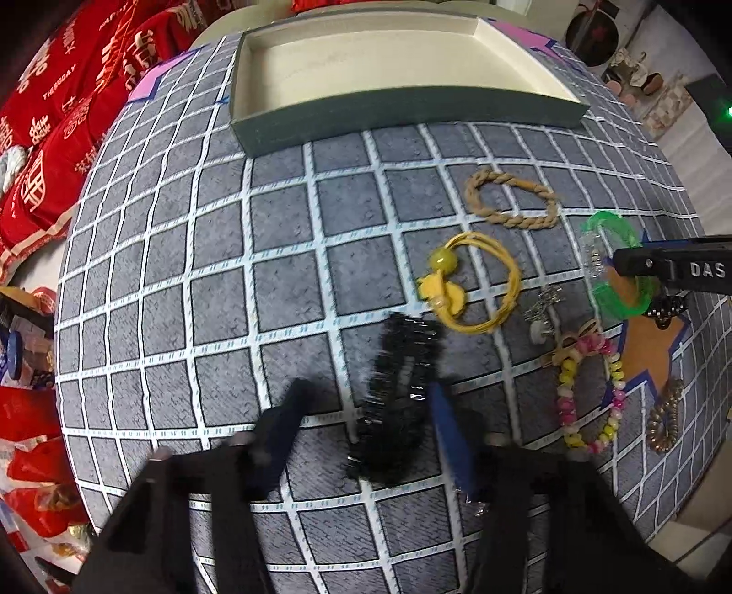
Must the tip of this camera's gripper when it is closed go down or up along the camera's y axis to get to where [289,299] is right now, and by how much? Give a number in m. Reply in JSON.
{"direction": "up", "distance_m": 0.041}

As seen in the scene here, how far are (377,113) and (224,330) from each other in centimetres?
15.9

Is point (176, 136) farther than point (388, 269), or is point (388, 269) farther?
point (176, 136)

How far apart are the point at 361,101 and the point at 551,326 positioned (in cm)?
17.1

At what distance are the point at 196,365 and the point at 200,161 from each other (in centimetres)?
14.4

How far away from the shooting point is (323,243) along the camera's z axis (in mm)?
142

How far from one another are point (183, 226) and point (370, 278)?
0.124m

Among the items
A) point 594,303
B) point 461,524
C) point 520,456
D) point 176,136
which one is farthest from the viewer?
point 176,136

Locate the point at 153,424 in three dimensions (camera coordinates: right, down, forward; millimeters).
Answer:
(-125, 64, 118)

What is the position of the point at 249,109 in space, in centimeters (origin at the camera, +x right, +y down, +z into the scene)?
(-9.1, -15.4, 15.9)

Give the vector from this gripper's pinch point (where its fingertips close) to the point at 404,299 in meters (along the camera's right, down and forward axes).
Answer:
(0.017, -0.041, 0.005)

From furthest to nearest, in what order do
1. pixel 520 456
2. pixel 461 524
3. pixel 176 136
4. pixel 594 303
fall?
pixel 176 136 → pixel 594 303 → pixel 461 524 → pixel 520 456

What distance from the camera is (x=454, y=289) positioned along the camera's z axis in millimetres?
132

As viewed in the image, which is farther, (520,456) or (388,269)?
(388,269)

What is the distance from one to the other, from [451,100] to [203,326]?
0.208 metres

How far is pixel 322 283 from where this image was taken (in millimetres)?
136

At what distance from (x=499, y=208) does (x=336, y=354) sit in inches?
4.95

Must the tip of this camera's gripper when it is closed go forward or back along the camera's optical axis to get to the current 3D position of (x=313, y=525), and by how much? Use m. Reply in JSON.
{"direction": "back", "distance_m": 0.021}

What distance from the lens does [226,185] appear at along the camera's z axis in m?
0.150

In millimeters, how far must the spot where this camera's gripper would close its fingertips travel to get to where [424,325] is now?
39

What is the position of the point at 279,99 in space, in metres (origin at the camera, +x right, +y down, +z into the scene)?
(-0.070, -0.167, 0.167)

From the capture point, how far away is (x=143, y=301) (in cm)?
13.3

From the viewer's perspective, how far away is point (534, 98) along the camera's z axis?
0.461 ft

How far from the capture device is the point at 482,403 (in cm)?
12.4

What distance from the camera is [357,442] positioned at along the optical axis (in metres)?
0.120

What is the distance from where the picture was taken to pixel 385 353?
12.9 centimetres

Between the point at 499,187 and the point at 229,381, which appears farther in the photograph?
the point at 499,187
